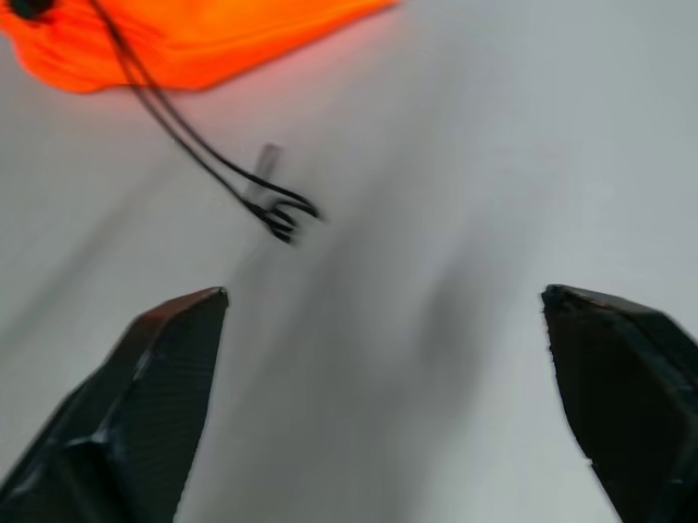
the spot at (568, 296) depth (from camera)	89 mm.
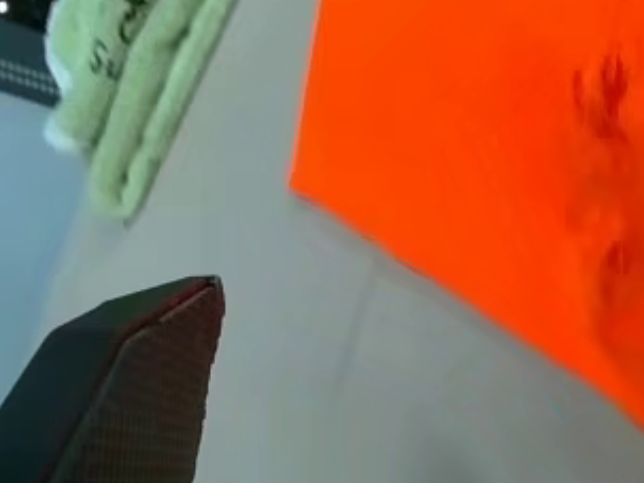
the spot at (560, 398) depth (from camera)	134 mm.
